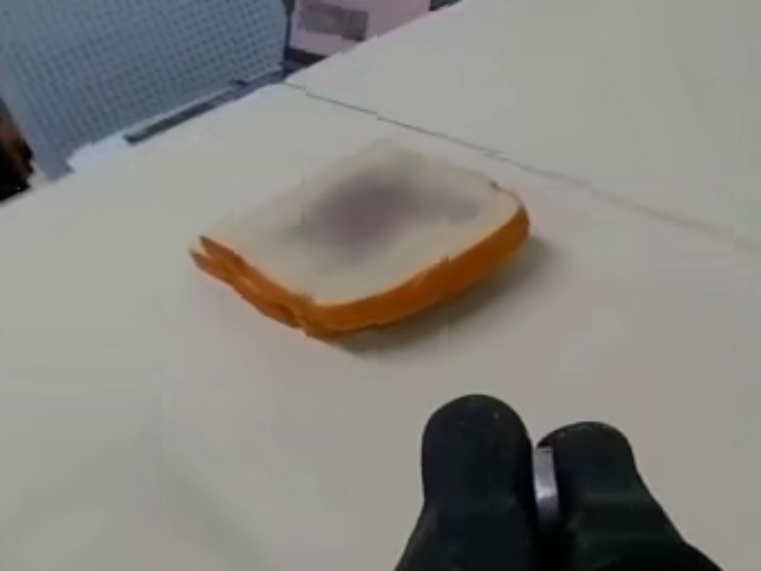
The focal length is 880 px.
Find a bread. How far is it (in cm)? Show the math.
Pixel: (396, 230)
Edges: (253, 302), (490, 181)
Span in pixels = √((490 - 253)² + (302 - 181)²) = 266 px
Actual span ≈ 10.9 cm
Depth = focal length × actual span / span in pixels = 880 × 10.9 / 266 = 36.1 cm
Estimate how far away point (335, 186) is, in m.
0.393
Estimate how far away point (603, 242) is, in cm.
35.3
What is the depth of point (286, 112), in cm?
59.1
